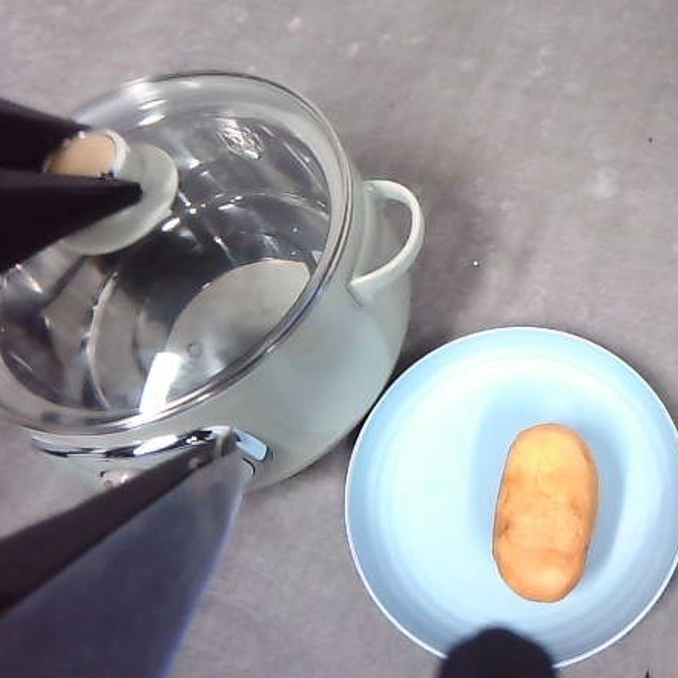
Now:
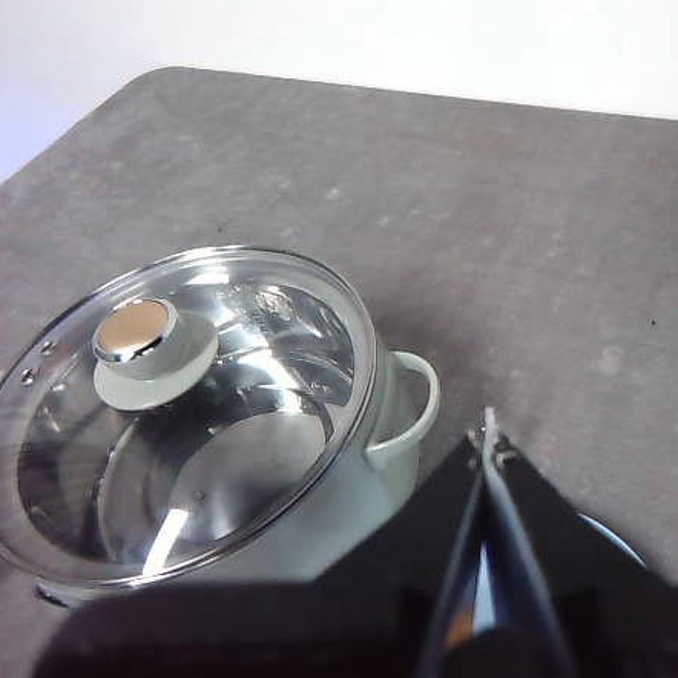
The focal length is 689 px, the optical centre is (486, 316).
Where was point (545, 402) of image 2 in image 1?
[538, 231]
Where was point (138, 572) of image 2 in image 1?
[134, 414]
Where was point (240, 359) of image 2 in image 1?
[214, 207]
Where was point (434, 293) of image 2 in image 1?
[415, 126]
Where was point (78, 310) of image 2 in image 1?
hidden
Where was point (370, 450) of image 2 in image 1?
[355, 282]
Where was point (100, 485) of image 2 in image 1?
[87, 340]
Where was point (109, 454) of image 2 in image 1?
[93, 310]
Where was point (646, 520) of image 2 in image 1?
[645, 340]
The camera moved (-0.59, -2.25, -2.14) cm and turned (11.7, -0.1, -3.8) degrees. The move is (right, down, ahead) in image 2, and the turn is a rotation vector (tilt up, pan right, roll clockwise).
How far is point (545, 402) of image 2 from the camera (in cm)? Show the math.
Match in image 1: (538, 231)
Lens distortion: small
Without the rotation = (538, 231) rotated by (-11.7, 0.1, 3.8) degrees = (540, 376)
Parallax in y = 376 - 402 = -26 px
Pixels from centre = 376 - 316 = 60 px
Depth = (focal length * move down - pixels from centre * move ahead) / parallax = (689 * (-2.25) - 60 * (-2.14)) / (-26) = (-1550.25 - (-128.4)) / (-26) = -1421.85 / (-26) = 54.7 cm
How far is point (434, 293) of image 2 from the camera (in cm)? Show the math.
Match in image 1: (415, 126)
Lens distortion: small
Without the rotation = (415, 126) rotated by (-11.7, 0.1, 3.8) degrees = (426, 267)
Parallax in y = 267 - 293 = -26 px
Pixels from centre = 267 - 316 = -49 px
Depth = (focal length * move down - pixels from centre * move ahead) / parallax = (689 * (-2.25) - (-49) * (-2.14)) / (-26) = (-1550.25 - 104.86) / (-26) = -1655.11 / (-26) = 63.7 cm
